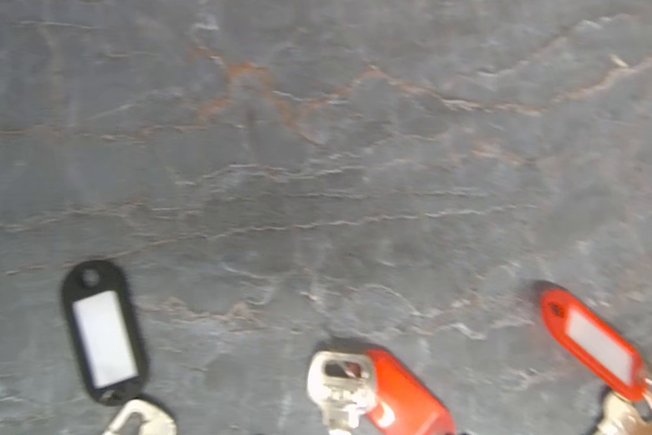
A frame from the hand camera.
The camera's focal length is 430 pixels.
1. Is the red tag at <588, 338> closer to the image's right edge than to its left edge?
Yes.
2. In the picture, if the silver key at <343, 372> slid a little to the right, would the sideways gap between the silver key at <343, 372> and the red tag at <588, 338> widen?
No.
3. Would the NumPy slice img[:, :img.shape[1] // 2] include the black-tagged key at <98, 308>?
Yes.
